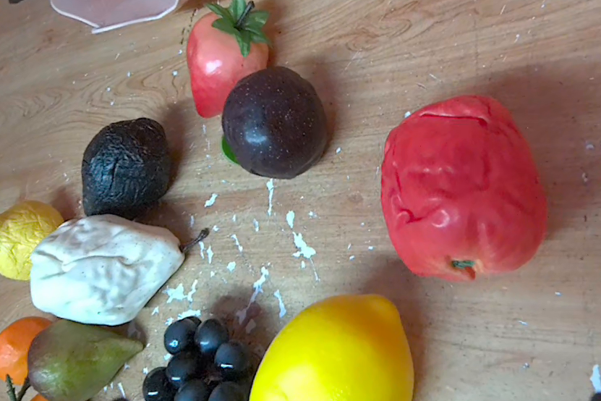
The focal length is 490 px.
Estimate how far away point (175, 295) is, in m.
0.331
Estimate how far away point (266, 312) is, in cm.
29.2
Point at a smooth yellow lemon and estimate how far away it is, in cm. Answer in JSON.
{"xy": [9, 232], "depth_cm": 37.6}
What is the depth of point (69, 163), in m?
0.448
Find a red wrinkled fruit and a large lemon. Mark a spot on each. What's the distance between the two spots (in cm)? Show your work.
Red wrinkled fruit: at (461, 184), depth ≈ 18.5 cm
Large lemon: at (331, 386), depth ≈ 19.7 cm
Offset in the image plane ≈ 9.2 cm
Depth offset = 19.7 - 18.5 = 1.2 cm
Distance = √(offset in the image plane² + depth offset²) = √(9.2² + 1.2²) = 9.3 cm
